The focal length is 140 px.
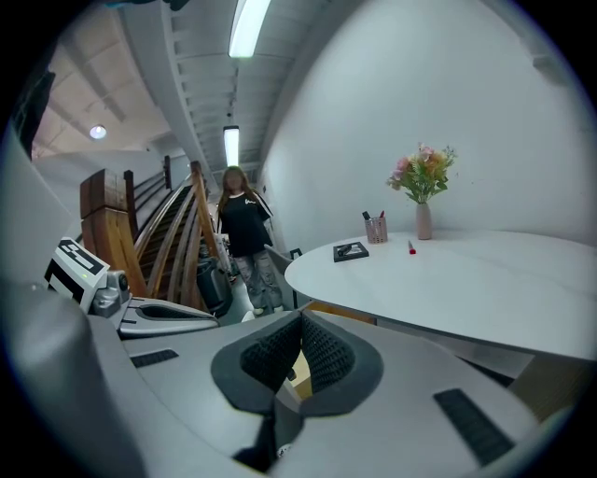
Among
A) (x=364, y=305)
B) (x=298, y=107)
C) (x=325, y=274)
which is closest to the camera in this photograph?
(x=364, y=305)

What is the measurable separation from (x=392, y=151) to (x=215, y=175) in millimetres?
3810

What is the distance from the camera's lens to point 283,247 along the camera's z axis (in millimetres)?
3199

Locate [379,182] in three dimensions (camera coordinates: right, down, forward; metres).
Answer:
(0.455, -0.326, 0.726)

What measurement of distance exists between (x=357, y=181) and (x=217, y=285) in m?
2.025

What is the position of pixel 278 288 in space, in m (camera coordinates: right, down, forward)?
(-0.264, 0.587, 1.622)

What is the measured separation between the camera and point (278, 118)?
162.3cm

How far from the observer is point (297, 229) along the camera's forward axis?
2.078 metres

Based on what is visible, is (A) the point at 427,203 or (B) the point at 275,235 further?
(B) the point at 275,235

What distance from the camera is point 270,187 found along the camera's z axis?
108.65 inches

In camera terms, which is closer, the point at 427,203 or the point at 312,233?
the point at 427,203

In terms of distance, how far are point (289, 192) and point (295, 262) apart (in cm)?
159.3

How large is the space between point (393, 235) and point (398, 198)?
224 millimetres

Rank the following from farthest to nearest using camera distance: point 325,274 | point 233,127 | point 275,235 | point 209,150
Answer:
point 275,235 → point 209,150 → point 233,127 → point 325,274

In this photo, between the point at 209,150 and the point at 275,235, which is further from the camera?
the point at 275,235

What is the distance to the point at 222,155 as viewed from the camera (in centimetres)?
257.7

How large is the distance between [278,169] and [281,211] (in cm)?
74.7

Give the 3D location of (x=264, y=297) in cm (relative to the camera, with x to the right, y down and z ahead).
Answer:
(-44.4, 72.0, 163.6)

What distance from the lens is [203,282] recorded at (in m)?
1.569

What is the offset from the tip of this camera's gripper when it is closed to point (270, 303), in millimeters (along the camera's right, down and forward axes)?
(-356, 746, 1519)

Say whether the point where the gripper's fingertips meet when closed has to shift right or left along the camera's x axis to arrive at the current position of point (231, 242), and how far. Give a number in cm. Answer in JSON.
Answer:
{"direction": "left", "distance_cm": 70.2}

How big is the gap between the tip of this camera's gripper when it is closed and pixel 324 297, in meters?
0.203

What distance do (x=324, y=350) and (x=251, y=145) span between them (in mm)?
3345

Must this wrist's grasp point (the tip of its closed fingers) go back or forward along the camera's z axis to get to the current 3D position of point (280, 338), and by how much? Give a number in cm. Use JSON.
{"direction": "back", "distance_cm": 2.6}

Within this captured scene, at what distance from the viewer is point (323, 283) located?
13.80 inches

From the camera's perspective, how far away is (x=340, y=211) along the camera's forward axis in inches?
44.19

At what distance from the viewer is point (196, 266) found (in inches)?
60.29
